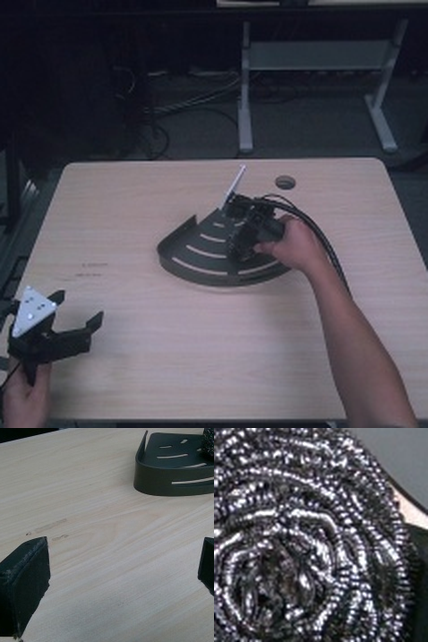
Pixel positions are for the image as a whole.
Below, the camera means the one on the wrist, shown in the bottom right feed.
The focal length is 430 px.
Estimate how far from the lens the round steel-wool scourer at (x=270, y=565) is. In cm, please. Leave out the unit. 7
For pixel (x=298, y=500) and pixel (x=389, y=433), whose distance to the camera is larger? pixel (x=389, y=433)
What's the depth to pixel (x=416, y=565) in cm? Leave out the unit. 8
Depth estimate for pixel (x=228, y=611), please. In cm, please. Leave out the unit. 7
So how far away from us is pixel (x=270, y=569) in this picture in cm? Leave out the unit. 7
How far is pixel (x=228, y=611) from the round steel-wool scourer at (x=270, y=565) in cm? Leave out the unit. 1
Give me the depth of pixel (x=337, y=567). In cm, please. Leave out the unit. 7
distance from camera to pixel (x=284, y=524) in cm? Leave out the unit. 7
